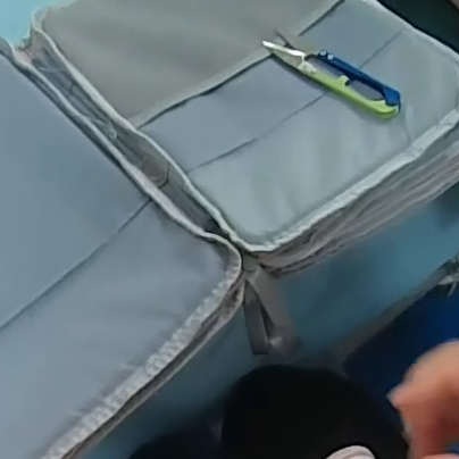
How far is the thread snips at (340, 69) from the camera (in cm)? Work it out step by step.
Endpoints: (264, 40), (396, 114)
True size ≈ 11.1 cm
Size in the image = √((396 - 264)² + (114 - 40)²) = 151 px
Focal length ≈ 660 px
Distance from the camera = focal length · true size / size in the image = 660 · 11.1 / 151 = 48.5 cm
